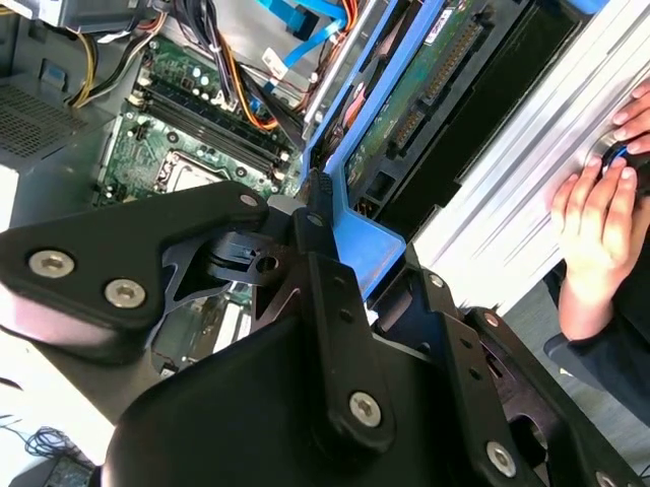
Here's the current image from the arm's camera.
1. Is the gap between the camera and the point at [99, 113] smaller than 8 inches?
No.
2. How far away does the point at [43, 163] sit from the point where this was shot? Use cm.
30.0 centimetres.
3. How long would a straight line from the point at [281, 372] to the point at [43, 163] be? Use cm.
31.7 centimetres.
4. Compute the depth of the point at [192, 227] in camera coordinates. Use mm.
89 millimetres.
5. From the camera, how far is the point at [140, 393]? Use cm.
6.5 centimetres.
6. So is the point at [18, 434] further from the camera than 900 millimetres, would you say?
Yes.
